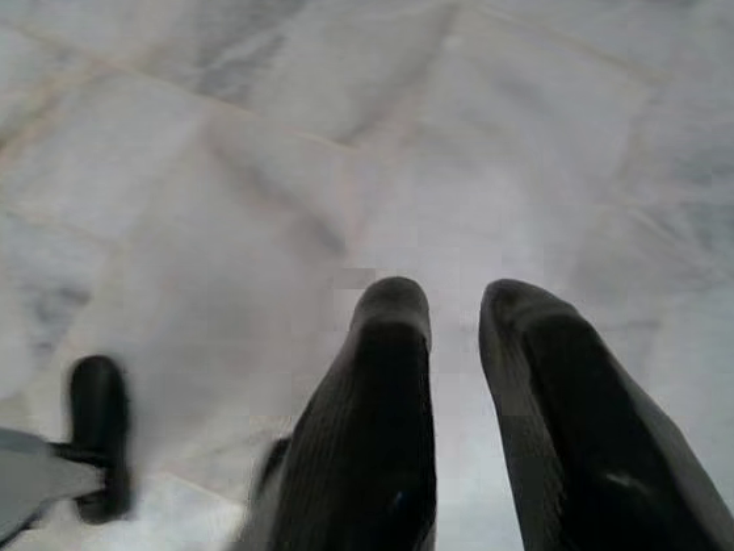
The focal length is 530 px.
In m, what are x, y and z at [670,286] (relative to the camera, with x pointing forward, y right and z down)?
(0.633, 0.368, 0.013)

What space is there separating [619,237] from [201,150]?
544 mm

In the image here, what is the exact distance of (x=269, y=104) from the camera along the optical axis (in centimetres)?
69.5

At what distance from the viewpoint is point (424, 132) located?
2.210 feet

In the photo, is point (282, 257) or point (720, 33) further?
point (720, 33)

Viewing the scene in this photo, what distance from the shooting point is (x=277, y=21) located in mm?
715

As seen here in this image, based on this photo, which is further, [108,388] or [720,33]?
[720,33]

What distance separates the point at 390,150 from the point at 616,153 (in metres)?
0.288

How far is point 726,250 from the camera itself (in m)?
0.638

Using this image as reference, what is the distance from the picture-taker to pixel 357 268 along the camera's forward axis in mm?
660

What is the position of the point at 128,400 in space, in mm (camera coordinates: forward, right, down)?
(671, -300, 156)

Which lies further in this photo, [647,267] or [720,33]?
[720,33]

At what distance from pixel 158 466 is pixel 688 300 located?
678 millimetres

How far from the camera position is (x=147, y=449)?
666mm

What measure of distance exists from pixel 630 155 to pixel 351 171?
1.170 feet

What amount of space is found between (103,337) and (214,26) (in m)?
0.442

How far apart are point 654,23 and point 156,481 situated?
0.920 m

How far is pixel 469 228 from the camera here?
0.654 metres

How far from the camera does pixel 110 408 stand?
2.093ft

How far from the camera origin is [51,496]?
0.484 m

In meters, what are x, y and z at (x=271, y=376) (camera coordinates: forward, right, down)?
(0.658, -0.118, 0.124)
